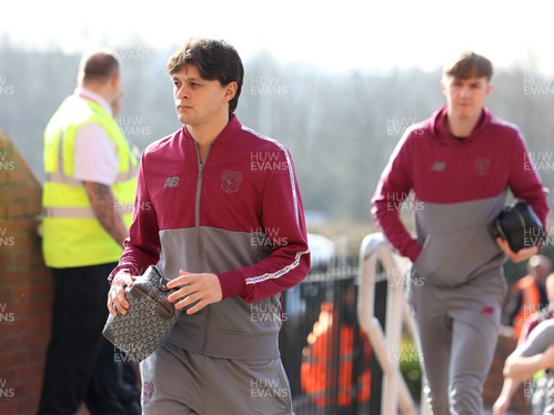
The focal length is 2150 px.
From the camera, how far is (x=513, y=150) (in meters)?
11.0

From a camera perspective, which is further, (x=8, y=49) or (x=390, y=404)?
(x=8, y=49)

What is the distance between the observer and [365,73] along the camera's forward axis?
168ft

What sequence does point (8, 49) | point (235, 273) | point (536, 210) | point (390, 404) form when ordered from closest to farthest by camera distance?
point (235, 273), point (536, 210), point (390, 404), point (8, 49)

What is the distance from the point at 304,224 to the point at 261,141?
344 mm

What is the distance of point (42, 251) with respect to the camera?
11.7 metres

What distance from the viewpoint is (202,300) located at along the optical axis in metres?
7.04

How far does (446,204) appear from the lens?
36.0 feet

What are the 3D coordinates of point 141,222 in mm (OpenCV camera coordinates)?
(-504, 56, 7996)

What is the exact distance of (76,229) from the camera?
11.3 metres

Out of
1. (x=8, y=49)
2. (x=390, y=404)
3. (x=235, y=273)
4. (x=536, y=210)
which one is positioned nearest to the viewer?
(x=235, y=273)

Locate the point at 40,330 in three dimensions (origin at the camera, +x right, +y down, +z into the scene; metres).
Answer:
(-1.30, 0.67, 11.78)

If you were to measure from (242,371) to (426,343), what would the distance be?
12.4 feet

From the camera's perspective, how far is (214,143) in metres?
7.69

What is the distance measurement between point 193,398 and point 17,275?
158 inches

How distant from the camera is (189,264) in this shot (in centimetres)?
758

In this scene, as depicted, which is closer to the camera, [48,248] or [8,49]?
[48,248]

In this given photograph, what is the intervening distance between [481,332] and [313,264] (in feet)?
21.6

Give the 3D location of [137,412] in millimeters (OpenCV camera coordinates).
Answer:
(-791, 1159, 12162)

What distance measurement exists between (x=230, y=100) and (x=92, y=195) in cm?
346

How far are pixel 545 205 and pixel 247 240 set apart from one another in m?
3.71

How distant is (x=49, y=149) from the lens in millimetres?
11524

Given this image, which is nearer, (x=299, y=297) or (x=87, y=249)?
(x=87, y=249)
